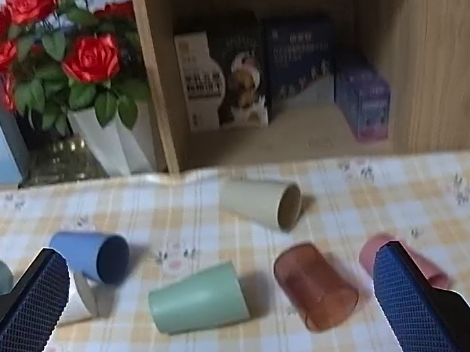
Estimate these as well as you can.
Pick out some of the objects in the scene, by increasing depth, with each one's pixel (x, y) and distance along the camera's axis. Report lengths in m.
- pink cup: [434, 274]; 0.402 m
- brown cup: [324, 300]; 0.411 m
- green cup: [212, 297]; 0.441 m
- beige cup: [82, 305]; 0.463 m
- blue cup: [101, 257]; 0.535 m
- beige cup: [277, 205]; 0.559 m

